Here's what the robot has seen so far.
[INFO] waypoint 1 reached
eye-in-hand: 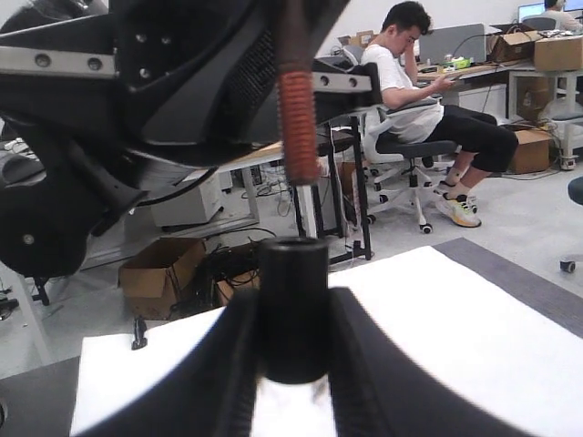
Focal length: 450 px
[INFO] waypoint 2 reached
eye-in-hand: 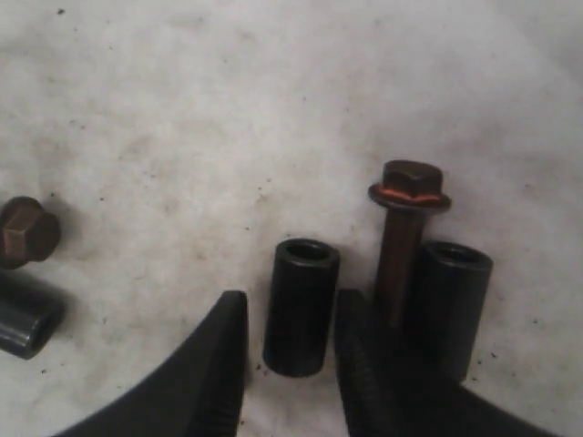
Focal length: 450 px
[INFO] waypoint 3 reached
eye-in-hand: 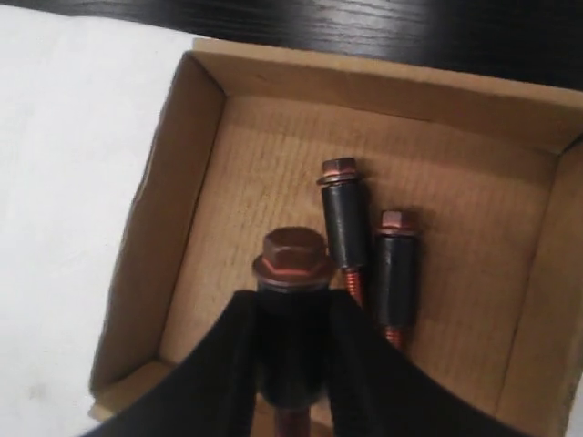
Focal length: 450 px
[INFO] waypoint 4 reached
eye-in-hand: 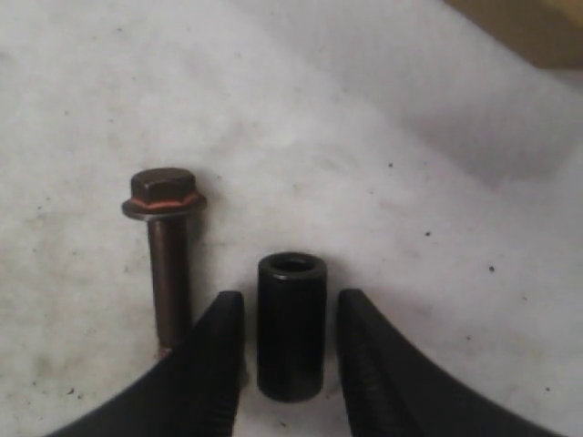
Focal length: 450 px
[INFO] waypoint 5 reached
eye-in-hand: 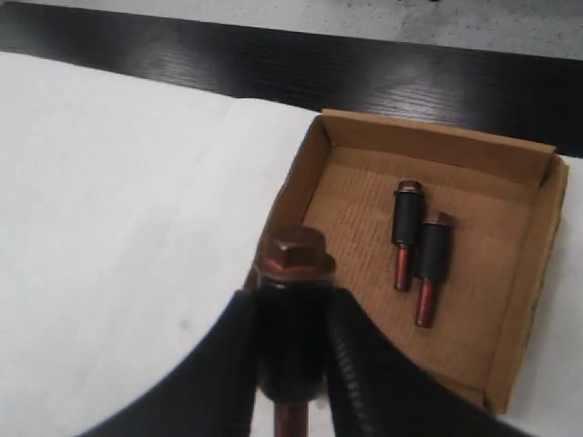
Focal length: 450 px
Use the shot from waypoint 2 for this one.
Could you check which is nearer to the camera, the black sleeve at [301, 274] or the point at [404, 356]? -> the point at [404, 356]
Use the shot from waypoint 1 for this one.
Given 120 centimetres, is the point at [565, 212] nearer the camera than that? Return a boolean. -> false
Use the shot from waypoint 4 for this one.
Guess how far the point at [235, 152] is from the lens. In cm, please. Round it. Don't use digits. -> twelve centimetres
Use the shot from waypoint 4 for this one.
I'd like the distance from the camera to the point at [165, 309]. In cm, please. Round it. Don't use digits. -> twelve centimetres
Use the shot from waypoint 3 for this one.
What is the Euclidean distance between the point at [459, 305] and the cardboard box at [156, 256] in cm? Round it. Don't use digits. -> thirteen centimetres
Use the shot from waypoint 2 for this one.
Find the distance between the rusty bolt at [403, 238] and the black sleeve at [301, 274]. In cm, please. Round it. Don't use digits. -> three centimetres
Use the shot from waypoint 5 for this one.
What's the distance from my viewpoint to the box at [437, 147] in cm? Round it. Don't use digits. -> thirty-one centimetres
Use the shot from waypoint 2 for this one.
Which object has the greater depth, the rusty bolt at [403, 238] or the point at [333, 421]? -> the point at [333, 421]
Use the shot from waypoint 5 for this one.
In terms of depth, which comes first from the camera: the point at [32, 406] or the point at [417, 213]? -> the point at [417, 213]
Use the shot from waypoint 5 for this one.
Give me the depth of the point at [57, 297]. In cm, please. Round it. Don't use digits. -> thirty-nine centimetres
